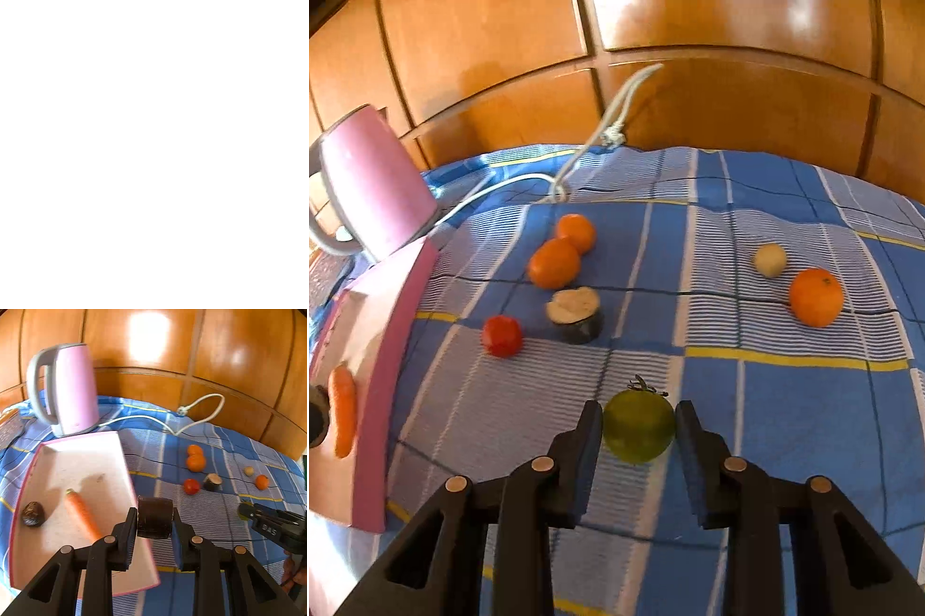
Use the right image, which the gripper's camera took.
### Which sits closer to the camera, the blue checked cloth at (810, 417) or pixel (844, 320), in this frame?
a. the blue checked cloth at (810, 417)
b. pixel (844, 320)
a

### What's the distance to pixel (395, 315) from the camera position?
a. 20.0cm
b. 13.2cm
a

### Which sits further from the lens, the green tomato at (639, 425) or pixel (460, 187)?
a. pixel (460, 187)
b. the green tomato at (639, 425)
a

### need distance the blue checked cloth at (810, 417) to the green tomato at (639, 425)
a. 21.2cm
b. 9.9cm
b

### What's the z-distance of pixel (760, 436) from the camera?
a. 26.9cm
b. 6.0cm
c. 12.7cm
c

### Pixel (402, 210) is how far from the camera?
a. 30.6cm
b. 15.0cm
a

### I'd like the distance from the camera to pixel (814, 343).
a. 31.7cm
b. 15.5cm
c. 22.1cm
b

